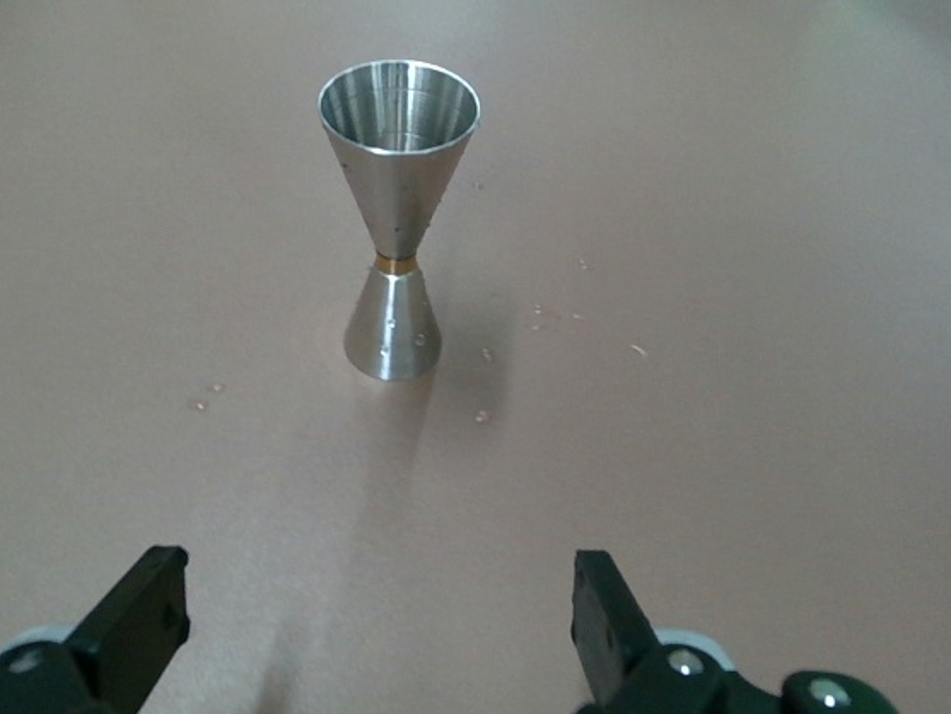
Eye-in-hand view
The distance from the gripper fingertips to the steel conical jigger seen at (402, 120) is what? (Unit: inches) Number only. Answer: 5.2
